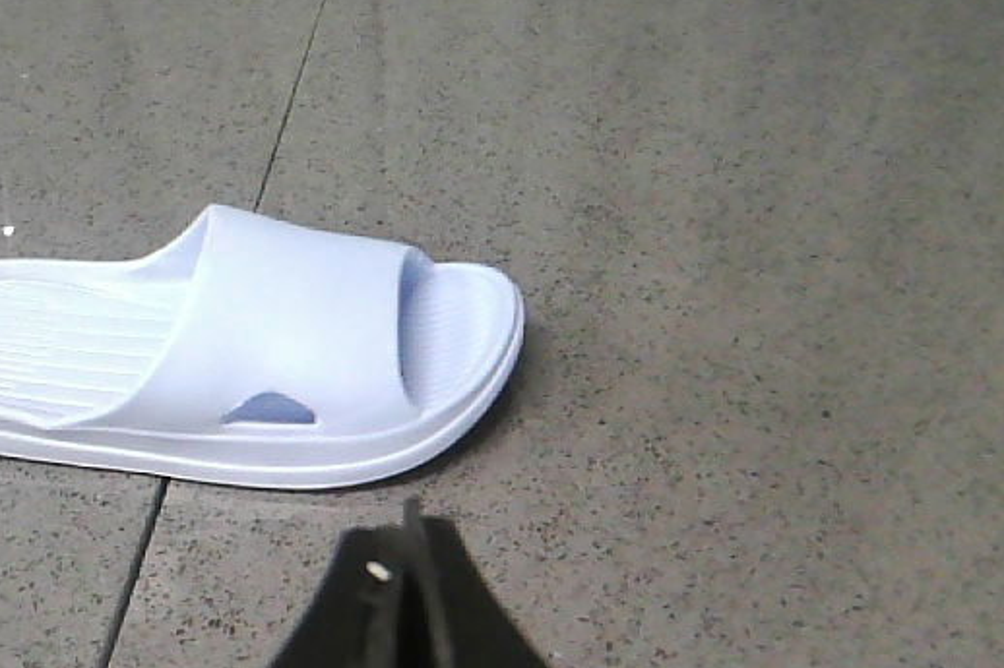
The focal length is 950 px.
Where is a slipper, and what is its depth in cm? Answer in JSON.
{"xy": [268, 351], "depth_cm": 32.2}
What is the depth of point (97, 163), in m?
0.482
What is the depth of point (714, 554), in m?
0.313
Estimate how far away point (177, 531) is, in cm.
32.3
